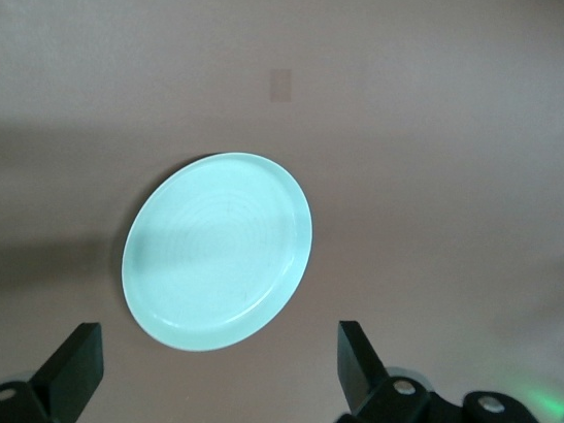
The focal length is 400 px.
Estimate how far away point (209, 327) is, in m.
0.377
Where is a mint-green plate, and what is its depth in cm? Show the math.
Location: (218, 245)
Edge pixels: (141, 327), (291, 177)
Apparent span = √((291 - 141)² + (327 - 177)²) = 212 px
Real span ≈ 18.5 cm
Distance from the camera = focal length × real span / apparent span = 400 × 18.5 / 212 = 34.9 cm
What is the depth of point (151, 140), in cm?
30.9
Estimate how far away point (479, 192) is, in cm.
55.7
